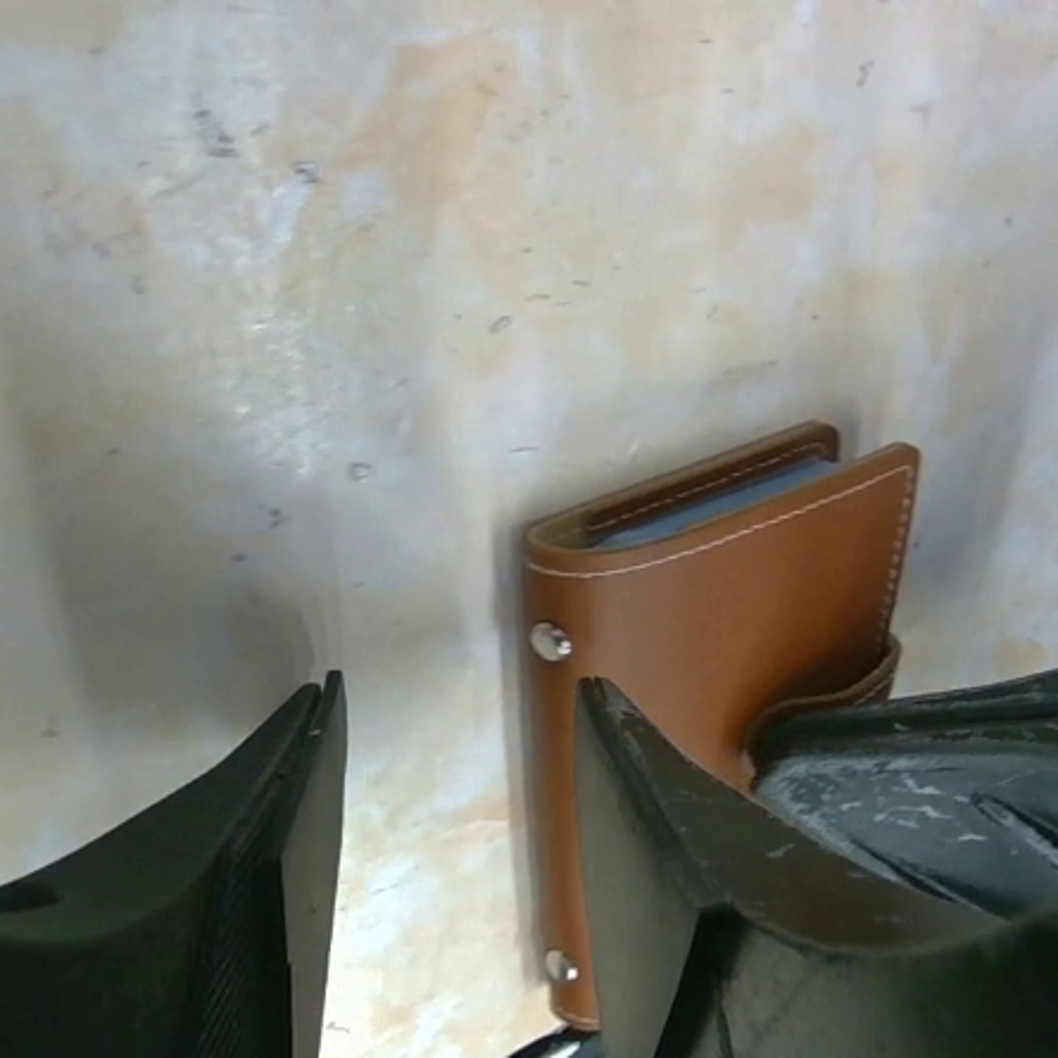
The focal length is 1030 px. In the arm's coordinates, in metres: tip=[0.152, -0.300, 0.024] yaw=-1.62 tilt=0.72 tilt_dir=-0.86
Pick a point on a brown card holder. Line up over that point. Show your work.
Brown card holder: at (723, 616)
Spot straight below the gripper: (410, 667)
Offset right in the image ≈ 0.050 m
Offset up in the image ≈ 0.002 m
Image right, in the arm's axes = (cos(yaw), sin(yaw)) = (cos(-1.62), sin(-1.62)) = (-0.049, -0.999)
Image up, in the arm's axes = (-sin(yaw), cos(yaw)) = (0.999, -0.049)
Move = offset right · image right + offset up · image up = 0.050 · (-0.049, -0.999) + 0.002 · (0.999, -0.049) = (0.000, -0.050) m
Target = tip + move = (0.152, -0.300) + (0.000, -0.050) = (0.152, -0.350) m
Length of the move = √(0.000² + (-0.050)²) = 0.050 m
Lined up to begin with (within 0.02 m)? 0.050 ≥ 0.02, so no
